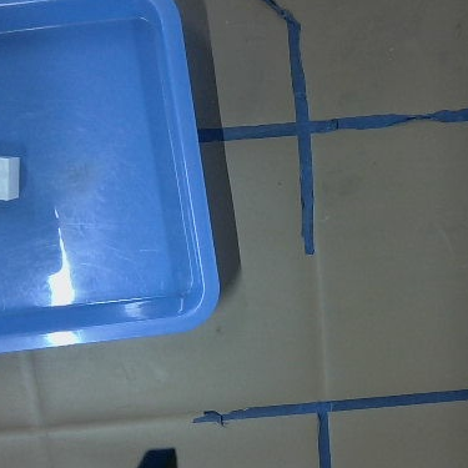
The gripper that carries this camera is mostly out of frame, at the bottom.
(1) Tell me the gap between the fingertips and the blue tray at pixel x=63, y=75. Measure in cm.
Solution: 39.2 cm
